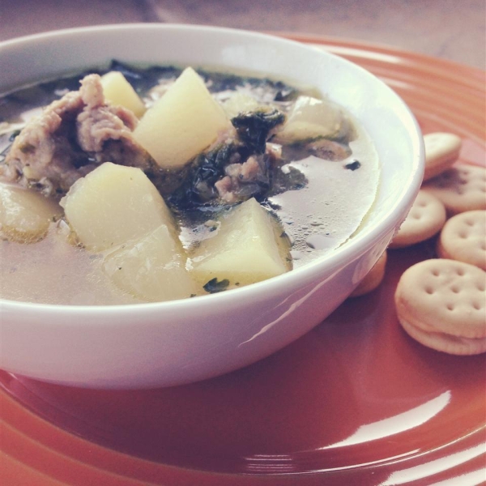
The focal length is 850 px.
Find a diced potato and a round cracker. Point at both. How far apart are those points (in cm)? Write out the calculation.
Diced potato: pixel (114, 206), depth ≈ 23.2 cm
Round cracker: pixel (420, 221), depth ≈ 28.2 cm
Gap in the image plane ≈ 9.4 cm
Depth gap = 28.2 - 23.2 = 5.0 cm
Distance = √(gap in the image plane² + depth gap²) = √(9.4² + 5.0²) = 10.6 cm
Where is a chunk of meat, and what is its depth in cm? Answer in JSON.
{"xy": [244, 180], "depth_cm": 25.1}
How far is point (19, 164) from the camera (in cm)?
25.1
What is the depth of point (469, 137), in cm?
32.8
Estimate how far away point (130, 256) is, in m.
0.221
